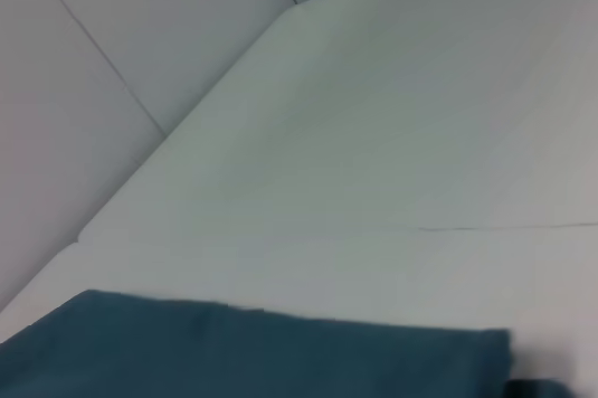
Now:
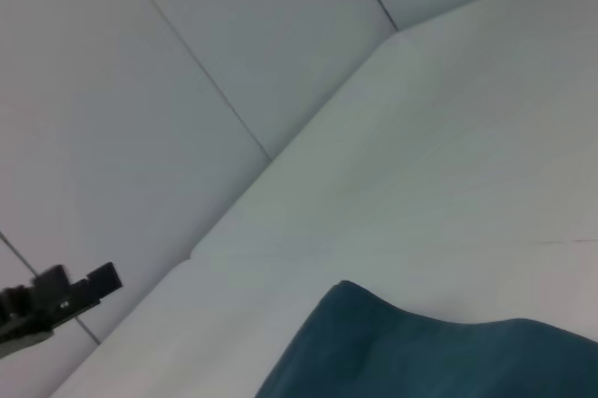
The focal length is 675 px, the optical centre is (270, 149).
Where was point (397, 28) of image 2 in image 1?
[296, 0]
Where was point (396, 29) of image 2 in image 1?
[295, 2]
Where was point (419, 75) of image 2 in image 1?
[316, 51]
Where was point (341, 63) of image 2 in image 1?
[239, 35]
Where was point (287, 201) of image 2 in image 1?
[181, 181]
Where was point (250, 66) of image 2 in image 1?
[143, 37]
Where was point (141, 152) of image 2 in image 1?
[21, 129]
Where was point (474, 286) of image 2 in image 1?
[362, 277]
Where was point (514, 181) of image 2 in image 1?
[404, 167]
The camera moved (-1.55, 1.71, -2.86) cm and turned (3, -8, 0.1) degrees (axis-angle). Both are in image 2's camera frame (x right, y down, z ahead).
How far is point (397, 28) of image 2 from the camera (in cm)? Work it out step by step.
In image 1: (296, 0)
Lens distortion: small
Without the rotation = (296, 0) rotated by (-3, 8, -0.1) degrees = (391, 35)
Shift in y = 35 - 28 = 7 px, too small to triangulate
Depth by eye ≈ 124.1 cm
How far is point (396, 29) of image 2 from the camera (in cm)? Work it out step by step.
In image 1: (295, 2)
Lens distortion: small
Without the rotation = (295, 2) rotated by (-3, 8, -0.1) degrees = (390, 37)
Shift in y = 37 - 29 = 8 px, too small to triangulate
Depth by eye ≈ 124.6 cm
